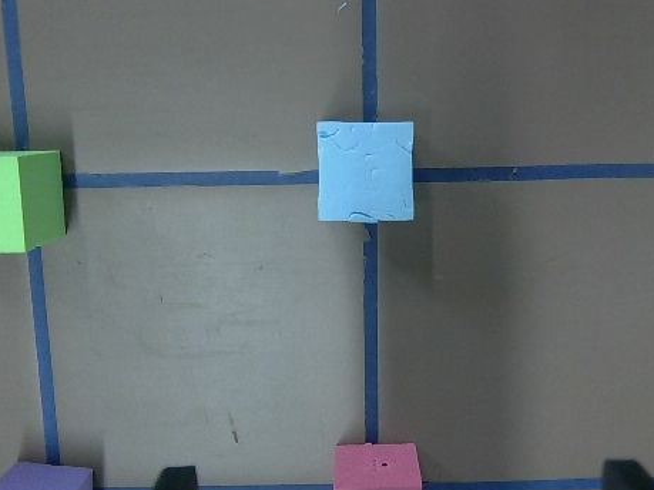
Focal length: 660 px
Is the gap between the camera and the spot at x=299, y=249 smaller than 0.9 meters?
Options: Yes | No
Yes
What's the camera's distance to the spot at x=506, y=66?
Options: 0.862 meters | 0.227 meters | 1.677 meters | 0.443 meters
0.443 meters
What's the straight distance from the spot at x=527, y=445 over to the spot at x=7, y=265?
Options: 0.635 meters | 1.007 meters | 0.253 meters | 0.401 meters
0.401 meters
